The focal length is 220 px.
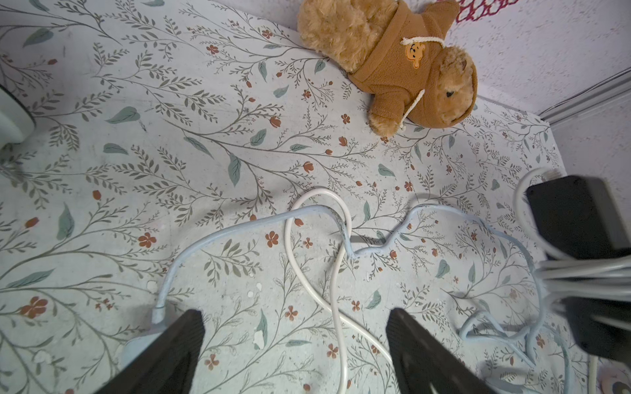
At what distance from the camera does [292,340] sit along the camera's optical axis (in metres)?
0.234

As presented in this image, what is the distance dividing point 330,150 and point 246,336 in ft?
0.772

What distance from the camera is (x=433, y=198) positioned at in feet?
1.145

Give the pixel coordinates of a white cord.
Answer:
(288, 235)

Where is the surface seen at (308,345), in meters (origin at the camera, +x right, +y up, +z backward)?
(0.009, -0.152, -0.237)

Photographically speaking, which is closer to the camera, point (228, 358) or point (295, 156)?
point (228, 358)

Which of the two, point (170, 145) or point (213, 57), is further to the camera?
point (213, 57)

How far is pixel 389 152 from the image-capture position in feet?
1.137

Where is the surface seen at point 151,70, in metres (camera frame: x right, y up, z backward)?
(-0.179, 0.142, -0.267)

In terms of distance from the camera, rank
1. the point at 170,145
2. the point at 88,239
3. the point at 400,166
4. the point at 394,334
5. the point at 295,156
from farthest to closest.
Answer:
1. the point at 400,166
2. the point at 295,156
3. the point at 170,145
4. the point at 88,239
5. the point at 394,334

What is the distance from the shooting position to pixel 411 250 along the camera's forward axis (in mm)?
309

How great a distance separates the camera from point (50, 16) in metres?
0.248

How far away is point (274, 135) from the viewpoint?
0.294m

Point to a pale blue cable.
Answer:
[239, 226]

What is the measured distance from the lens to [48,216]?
20.1 cm

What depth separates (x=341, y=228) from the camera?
0.286 metres

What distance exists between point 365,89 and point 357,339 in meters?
0.331

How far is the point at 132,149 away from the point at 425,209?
15.42 inches

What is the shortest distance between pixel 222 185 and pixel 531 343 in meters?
0.493
